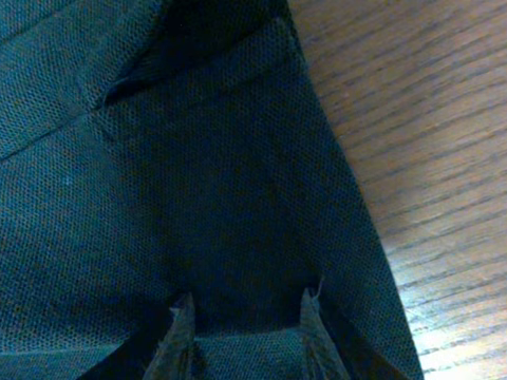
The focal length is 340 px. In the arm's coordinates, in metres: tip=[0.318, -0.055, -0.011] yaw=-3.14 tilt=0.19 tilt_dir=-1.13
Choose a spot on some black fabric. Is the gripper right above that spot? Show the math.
Black fabric: at (133, 179)
Going straight down, the gripper lands at: (248, 314)
Offset right in the image: about -0.029 m
Offset up in the image: about 0.037 m
Image right, in the arm's axes = (cos(yaw), sin(yaw)) = (cos(-3.14), sin(-3.14)) = (-1.000, -0.002)
Image up, in the arm's axes = (-sin(yaw), cos(yaw)) = (0.002, -1.000)
Move = offset right * image right + offset up * image up = -0.029 * (-1.000, -0.002) + 0.037 * (0.002, -1.000) = (0.029, -0.037) m
Target = tip + move = (0.318, -0.055) + (0.029, -0.037) = (0.347, -0.092) m
Distance to move = sqrt(0.029^2 + (-0.037)^2) = 0.047 m
Lined up (within 0.02 m)? 0.047 >= 0.02, so no
